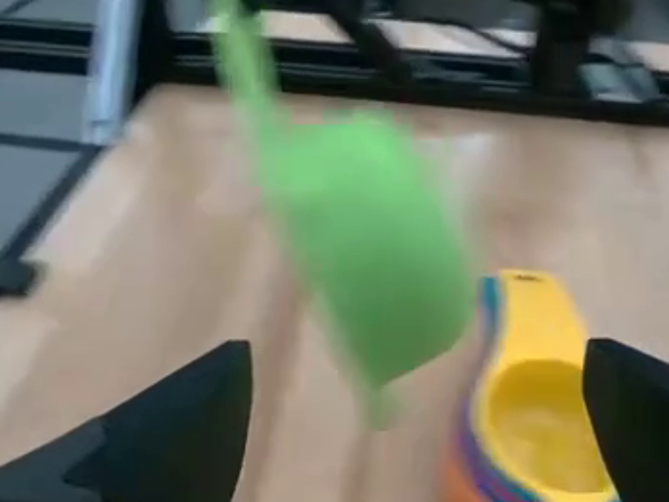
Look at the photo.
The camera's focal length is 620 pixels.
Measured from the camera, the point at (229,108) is 53.5 centimetres away.
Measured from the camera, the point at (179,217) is 42.4 centimetres away.
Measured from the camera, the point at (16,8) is 263.0 centimetres away.
